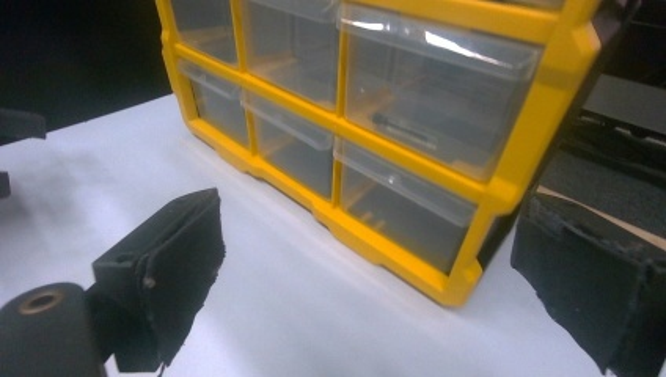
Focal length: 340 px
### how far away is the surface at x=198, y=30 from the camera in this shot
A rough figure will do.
Close to 13 inches.

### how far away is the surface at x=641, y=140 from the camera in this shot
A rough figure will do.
Close to 54 inches.

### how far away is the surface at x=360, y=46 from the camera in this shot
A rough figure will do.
Close to 9 inches.

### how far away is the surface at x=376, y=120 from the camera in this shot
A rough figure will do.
Close to 9 inches.

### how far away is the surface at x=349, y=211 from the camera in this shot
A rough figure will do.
Close to 12 inches.

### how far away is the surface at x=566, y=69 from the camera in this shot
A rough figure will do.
Close to 6 inches.

